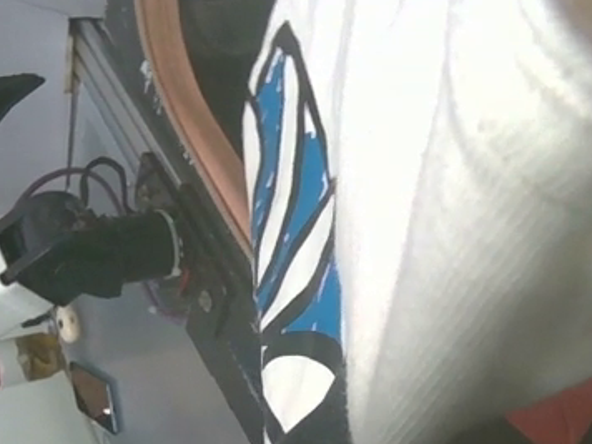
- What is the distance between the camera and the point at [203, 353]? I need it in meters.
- 0.706 m.
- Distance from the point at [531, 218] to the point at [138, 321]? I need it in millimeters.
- 820 mm.
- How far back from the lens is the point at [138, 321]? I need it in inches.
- 33.7 in.
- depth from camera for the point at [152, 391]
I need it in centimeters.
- 85.9 cm.
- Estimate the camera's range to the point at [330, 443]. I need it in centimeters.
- 8.9 cm.
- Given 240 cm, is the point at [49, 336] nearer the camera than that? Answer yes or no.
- Yes.
